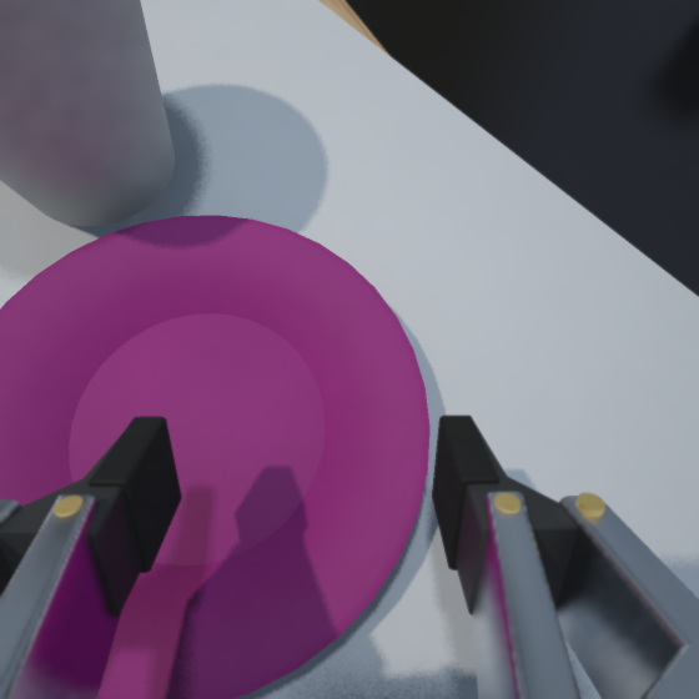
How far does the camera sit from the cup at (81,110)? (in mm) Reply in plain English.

About 138 mm from the camera.

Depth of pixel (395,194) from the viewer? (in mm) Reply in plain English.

Around 201 mm.

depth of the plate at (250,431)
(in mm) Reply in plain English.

161 mm, roughly.

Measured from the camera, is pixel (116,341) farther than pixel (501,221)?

No.

